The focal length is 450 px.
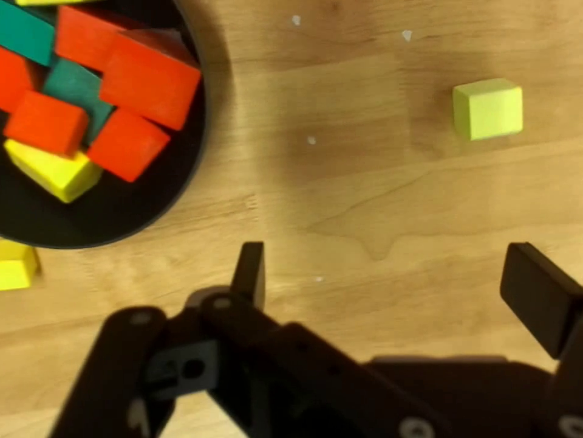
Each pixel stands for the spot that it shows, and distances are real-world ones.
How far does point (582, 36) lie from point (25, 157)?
358 mm

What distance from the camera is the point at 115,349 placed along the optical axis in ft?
0.316

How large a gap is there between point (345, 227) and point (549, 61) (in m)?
0.178

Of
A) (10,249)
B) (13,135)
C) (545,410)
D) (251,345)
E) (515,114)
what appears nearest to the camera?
(545,410)

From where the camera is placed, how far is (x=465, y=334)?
36.3 centimetres

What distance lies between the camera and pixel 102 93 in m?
0.249

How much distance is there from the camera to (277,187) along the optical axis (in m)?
0.320

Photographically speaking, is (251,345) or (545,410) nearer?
(545,410)

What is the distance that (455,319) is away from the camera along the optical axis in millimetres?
359

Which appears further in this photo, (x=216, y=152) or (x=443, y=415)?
(x=216, y=152)

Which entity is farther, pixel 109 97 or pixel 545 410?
pixel 109 97

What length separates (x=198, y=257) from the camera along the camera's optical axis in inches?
13.22

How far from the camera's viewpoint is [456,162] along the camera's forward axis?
12.45 inches

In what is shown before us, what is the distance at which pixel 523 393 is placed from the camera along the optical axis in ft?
0.277

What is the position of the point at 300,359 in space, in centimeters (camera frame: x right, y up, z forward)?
(0.2, -2.7, 8.6)

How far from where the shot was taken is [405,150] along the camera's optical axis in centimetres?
31.3

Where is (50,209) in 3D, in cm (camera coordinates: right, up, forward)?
(-15.1, 0.6, 28.7)

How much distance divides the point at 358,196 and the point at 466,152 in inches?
3.25

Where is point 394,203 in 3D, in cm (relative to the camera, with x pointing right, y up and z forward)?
(7.6, 1.1, 32.5)

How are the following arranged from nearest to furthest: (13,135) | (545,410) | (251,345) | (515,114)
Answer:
(545,410), (251,345), (13,135), (515,114)

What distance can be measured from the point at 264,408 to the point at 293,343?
0.062 feet

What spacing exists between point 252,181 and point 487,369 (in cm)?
24.3

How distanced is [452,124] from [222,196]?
6.68 inches
